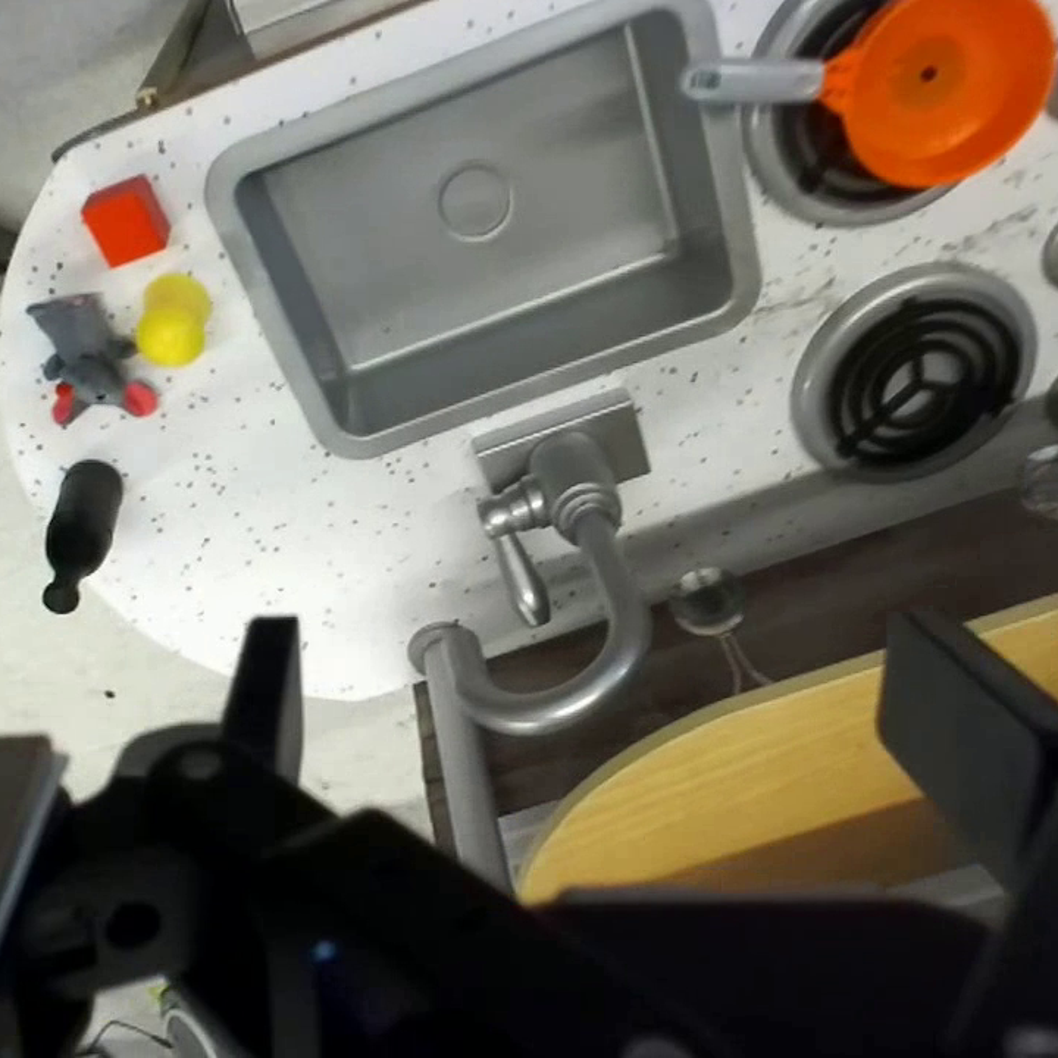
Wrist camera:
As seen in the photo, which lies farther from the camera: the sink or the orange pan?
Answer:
I'd go with the sink.
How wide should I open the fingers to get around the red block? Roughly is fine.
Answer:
Somewhere near 3 cm.
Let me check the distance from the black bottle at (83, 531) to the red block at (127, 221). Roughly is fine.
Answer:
Best guess: 15 cm.
